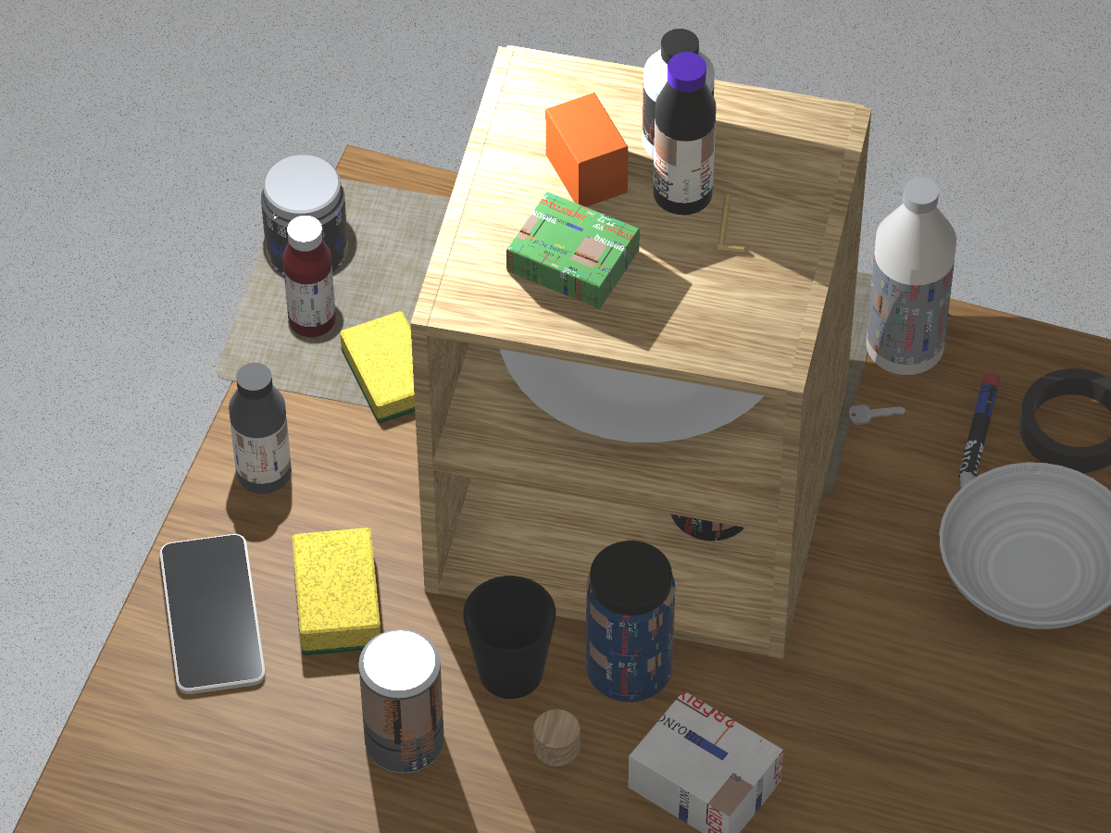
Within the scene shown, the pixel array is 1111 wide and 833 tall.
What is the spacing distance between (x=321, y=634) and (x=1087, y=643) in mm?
647

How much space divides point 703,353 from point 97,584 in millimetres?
1275

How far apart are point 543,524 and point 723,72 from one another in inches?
51.60

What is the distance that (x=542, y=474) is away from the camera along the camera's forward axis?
3.28 metres

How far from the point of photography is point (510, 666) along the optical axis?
3.32 m

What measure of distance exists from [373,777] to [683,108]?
0.63 meters

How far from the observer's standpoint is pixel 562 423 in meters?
3.31

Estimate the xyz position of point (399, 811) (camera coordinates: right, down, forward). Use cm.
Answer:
(-12.8, 32.5, 330.7)

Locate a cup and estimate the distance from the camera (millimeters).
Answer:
(509, 633), 3389 millimeters

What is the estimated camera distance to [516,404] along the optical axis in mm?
3319

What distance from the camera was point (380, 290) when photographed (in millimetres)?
3638

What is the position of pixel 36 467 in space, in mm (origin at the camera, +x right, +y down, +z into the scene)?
(-557, 55, 4322)

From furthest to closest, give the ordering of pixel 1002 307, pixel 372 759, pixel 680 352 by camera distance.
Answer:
pixel 1002 307 > pixel 372 759 > pixel 680 352

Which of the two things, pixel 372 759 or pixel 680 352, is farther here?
pixel 372 759

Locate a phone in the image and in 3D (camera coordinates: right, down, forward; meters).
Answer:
(212, 614), at (-0.291, 0.168, 3.416)

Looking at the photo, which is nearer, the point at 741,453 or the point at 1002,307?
the point at 741,453

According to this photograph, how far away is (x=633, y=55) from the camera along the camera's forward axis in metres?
4.68

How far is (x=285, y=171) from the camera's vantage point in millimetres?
3595

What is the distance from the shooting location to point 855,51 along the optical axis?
468.1 cm
